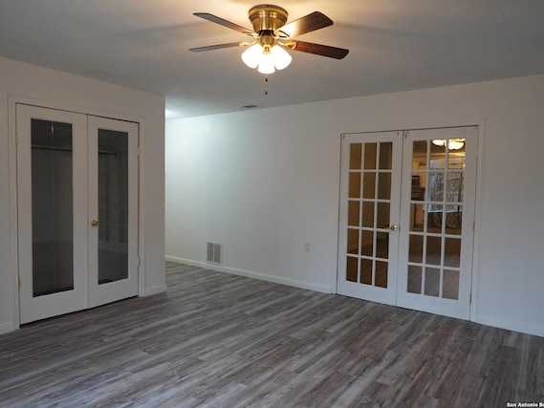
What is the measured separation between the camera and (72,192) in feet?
13.4

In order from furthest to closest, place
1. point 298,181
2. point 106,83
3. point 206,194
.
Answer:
1. point 206,194
2. point 298,181
3. point 106,83

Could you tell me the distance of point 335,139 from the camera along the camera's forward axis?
16.1 feet

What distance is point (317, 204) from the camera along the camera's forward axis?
5.11 metres

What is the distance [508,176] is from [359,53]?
6.74ft

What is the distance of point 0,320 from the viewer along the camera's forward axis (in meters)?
3.61

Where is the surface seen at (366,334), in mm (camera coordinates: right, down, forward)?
(943, 1303, 3663)

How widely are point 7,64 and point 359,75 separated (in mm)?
3388

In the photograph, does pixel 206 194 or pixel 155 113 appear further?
pixel 206 194

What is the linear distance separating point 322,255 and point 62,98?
3.60 metres

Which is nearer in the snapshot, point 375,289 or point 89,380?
point 89,380

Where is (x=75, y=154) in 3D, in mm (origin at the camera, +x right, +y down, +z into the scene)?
(-2132, -539, 4086)

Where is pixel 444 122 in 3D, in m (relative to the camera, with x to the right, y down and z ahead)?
(1.93, -0.91, 4.10)

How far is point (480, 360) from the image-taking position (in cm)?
312

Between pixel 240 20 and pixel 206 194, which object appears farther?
pixel 206 194

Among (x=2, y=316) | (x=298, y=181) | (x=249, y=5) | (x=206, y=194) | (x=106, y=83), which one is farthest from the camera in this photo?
(x=206, y=194)

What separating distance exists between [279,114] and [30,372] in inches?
162

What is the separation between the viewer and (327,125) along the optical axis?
16.3 ft

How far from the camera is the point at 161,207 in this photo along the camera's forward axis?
4.98 meters

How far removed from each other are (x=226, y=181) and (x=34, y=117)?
2.83m

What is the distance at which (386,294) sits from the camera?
180 inches

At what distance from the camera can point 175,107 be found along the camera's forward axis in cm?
561

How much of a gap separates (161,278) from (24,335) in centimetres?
170
